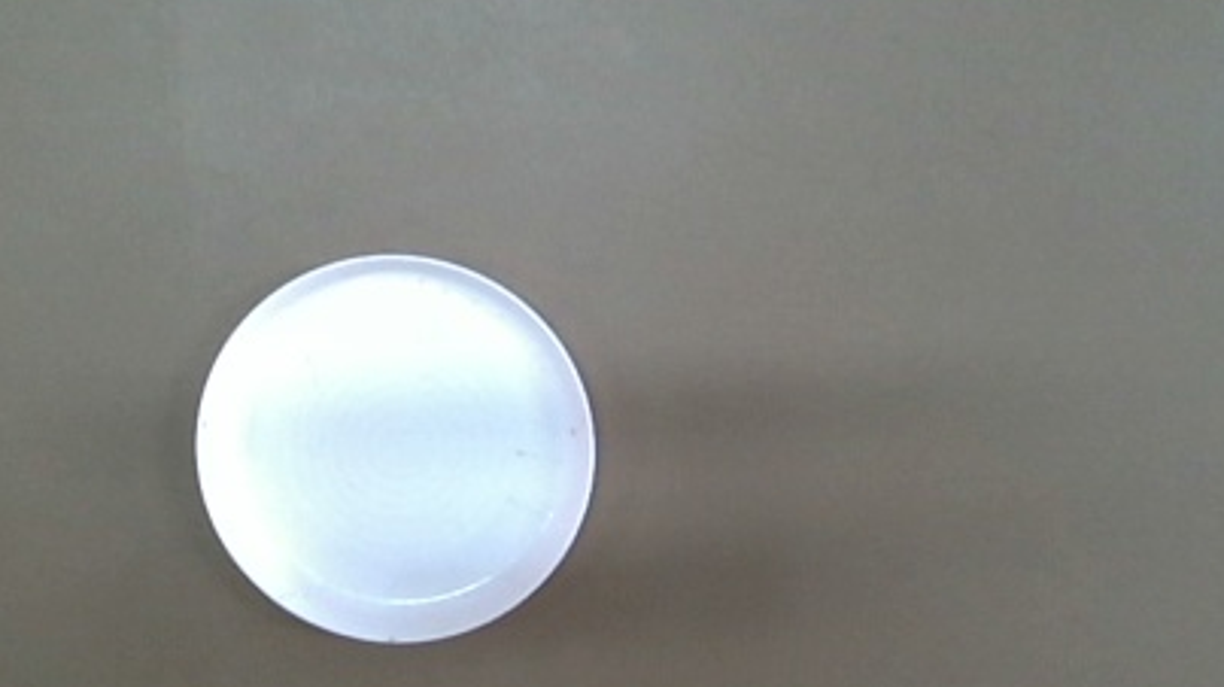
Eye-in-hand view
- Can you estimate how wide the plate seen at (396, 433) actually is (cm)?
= 18.5
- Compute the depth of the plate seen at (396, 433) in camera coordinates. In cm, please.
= 56.2
